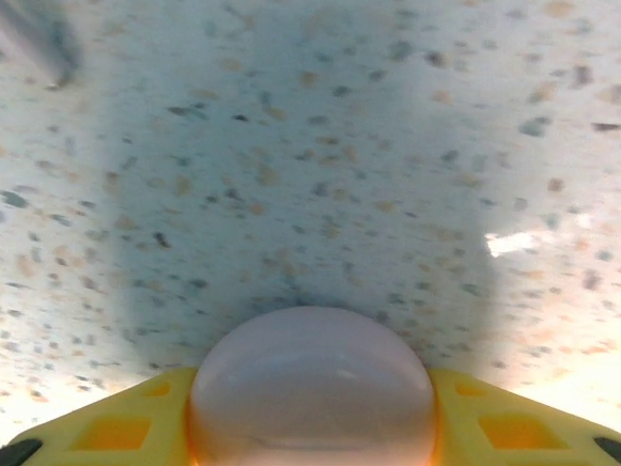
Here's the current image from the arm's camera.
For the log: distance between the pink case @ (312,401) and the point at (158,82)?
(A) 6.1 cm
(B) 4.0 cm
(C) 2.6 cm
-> A
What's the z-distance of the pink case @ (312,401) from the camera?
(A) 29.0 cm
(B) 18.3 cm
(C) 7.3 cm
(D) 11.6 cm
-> C
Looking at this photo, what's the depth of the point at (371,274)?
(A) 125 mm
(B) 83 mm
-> B
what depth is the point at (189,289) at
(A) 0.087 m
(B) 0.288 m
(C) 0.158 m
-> A
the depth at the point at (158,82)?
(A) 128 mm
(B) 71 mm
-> B
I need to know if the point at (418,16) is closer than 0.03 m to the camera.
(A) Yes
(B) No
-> B
